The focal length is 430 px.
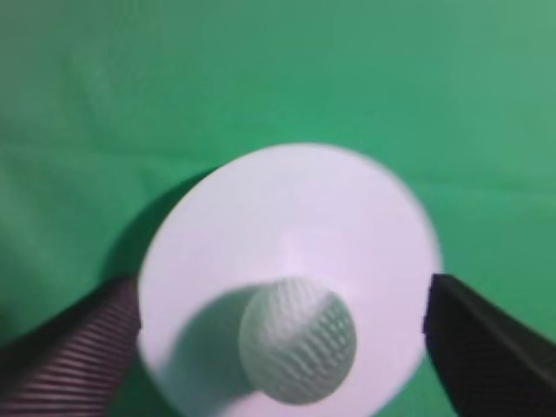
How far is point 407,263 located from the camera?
0.18 m

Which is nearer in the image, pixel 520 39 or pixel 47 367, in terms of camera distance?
pixel 47 367

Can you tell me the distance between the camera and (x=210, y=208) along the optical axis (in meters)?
0.17

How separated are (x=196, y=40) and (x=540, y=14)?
0.476 ft

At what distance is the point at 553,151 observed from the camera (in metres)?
0.18

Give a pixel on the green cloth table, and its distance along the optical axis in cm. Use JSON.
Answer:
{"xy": [261, 77], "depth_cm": 18.2}

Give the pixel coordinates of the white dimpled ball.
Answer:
(298, 340)

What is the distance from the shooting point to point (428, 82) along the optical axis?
182mm

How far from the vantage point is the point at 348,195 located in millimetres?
178

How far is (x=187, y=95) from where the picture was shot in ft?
0.60

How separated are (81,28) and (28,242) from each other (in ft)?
0.31

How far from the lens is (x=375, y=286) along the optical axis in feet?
0.36

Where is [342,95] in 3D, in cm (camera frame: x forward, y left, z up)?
(18.3, -2.8, 4.2)

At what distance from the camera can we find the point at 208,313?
0.17 meters

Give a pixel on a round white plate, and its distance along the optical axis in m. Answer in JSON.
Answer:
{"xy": [296, 208], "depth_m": 0.176}

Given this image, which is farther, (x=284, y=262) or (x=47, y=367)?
(x=284, y=262)

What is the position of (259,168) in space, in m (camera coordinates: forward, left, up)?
(0.172, 0.008, 0.010)

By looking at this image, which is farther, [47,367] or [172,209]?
[172,209]

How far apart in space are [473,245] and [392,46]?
0.09 metres

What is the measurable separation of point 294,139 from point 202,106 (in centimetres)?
4.1
